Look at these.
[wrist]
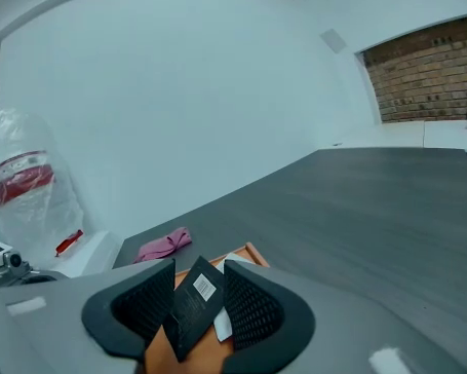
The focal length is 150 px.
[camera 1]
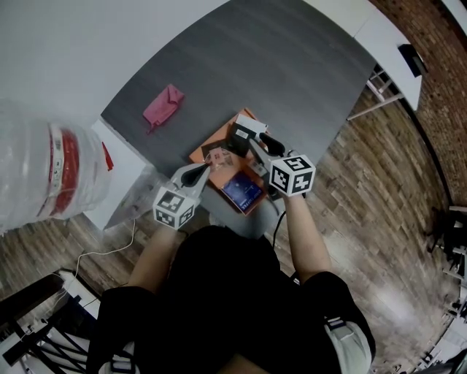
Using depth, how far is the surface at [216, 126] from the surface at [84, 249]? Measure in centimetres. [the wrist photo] 67.0
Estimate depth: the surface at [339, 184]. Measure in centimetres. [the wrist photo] 45.8
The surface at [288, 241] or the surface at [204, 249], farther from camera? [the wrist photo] surface at [204, 249]
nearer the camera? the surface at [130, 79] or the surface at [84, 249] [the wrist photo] surface at [84, 249]
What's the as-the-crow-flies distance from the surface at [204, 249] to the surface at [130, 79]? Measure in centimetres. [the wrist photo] 67.9
